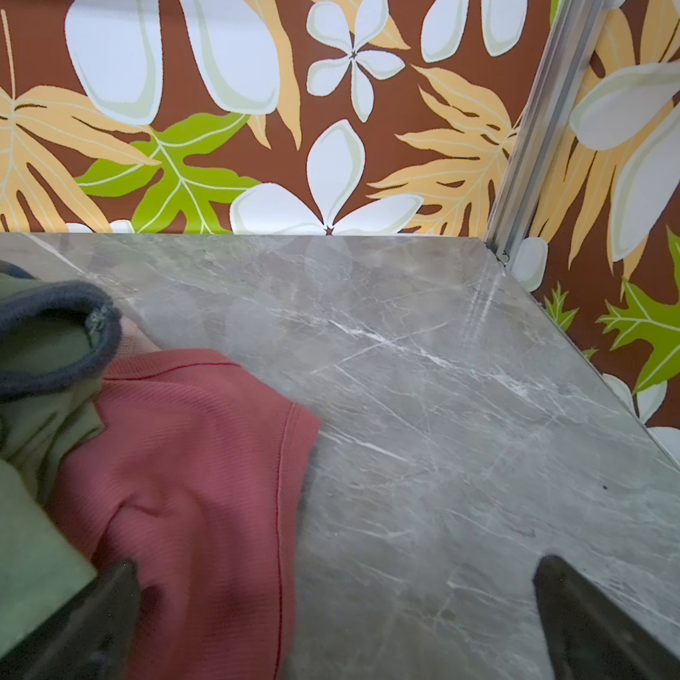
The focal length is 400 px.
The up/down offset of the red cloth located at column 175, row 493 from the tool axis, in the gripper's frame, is 23 millimeters down.
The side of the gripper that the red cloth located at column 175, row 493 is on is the left.
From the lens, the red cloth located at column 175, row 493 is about 149 millimeters away.
